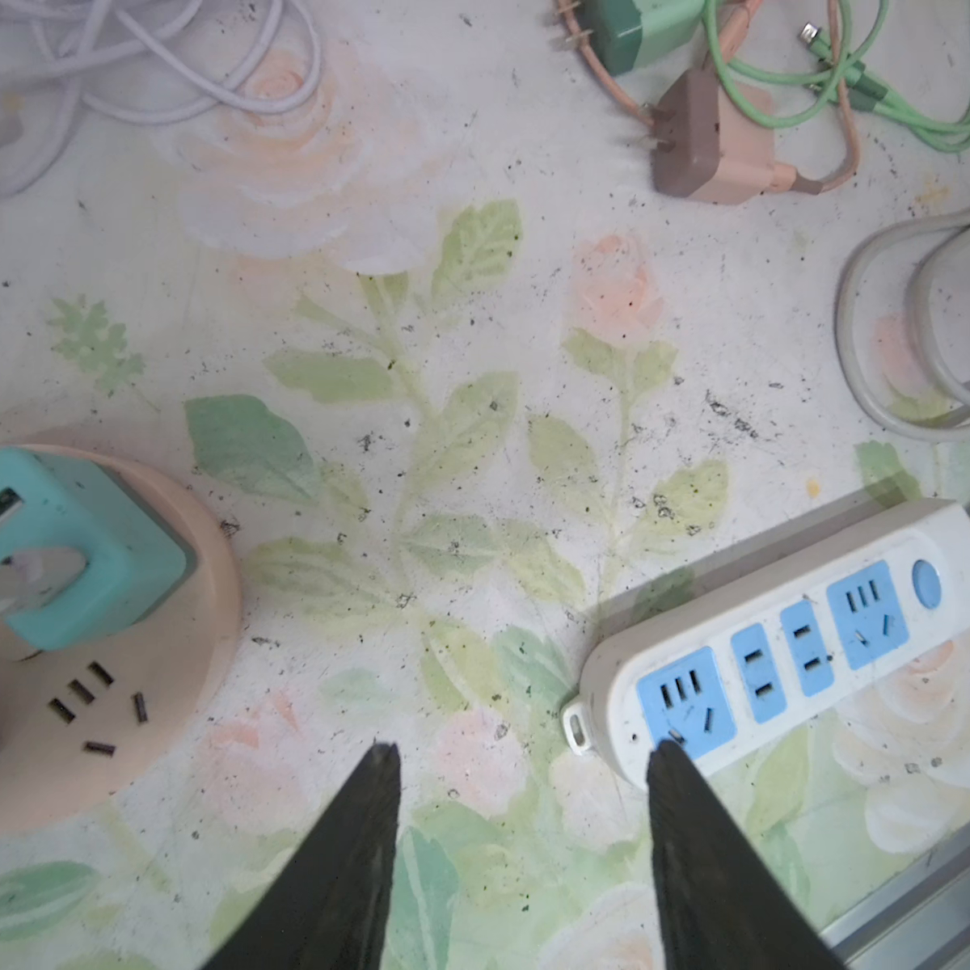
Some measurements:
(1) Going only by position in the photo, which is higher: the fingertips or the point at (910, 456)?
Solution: the point at (910, 456)
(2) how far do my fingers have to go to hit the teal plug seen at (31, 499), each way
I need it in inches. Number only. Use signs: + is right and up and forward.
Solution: (-4.3, 1.1, 1.6)
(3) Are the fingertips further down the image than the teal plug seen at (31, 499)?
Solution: yes
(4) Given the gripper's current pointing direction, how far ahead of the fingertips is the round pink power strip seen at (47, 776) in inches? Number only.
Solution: 1.4
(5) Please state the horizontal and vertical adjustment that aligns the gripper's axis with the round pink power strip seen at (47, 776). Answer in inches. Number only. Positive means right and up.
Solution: (-5.2, -2.0)
